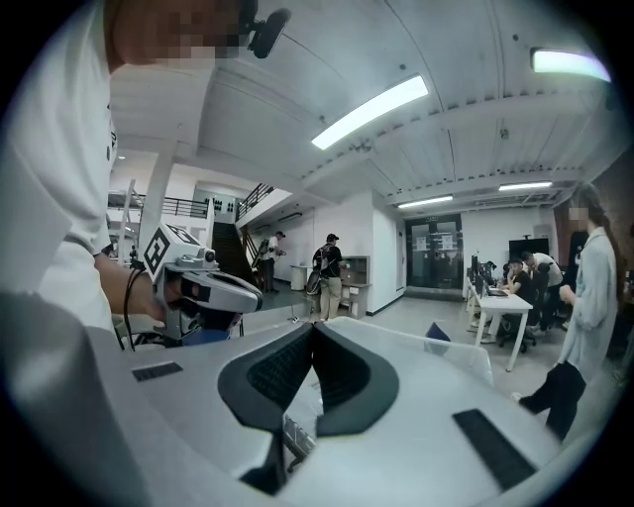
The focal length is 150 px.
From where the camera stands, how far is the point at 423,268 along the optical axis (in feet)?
13.804

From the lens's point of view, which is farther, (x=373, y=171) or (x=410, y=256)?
(x=410, y=256)

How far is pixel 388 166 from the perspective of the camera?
231.1cm

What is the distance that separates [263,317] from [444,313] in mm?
3807

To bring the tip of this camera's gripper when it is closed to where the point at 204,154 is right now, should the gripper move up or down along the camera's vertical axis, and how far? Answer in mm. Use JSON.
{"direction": "up", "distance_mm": 1549}

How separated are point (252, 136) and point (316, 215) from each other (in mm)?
2843

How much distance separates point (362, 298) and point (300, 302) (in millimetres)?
1285

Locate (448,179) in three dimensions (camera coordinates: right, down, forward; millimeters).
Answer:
(2662, -1481, 2320)

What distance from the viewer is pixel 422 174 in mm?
2354

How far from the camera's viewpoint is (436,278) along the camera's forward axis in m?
3.887

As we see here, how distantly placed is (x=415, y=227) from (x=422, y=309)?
8.818 ft

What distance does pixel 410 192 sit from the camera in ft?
9.994

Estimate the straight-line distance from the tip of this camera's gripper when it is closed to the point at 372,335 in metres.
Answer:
0.626

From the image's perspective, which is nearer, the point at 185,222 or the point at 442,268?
the point at 442,268

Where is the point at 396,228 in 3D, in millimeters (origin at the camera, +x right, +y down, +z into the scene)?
(2266, -684, 4020)

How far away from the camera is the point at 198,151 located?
1660 millimetres

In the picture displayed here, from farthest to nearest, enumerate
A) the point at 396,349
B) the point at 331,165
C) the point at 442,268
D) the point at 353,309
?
1. the point at 442,268
2. the point at 353,309
3. the point at 331,165
4. the point at 396,349

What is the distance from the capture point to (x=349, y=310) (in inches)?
117.79

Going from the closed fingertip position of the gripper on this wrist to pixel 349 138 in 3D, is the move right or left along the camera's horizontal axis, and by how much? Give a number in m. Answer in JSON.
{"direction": "right", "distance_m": 0.429}

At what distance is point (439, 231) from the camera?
3883 mm

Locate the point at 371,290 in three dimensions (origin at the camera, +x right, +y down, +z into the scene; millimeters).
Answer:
(1135, 822, 3018)

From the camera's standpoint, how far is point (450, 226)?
362.7cm

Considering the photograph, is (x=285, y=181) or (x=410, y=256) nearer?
(x=285, y=181)

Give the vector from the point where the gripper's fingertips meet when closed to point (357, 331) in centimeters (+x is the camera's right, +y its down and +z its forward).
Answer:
(18.7, 31.6, 53.0)

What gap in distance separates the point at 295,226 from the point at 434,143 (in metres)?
4.302

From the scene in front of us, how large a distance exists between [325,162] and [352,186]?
1.023 metres

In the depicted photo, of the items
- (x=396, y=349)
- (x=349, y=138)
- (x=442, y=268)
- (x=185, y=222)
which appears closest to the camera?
(x=396, y=349)
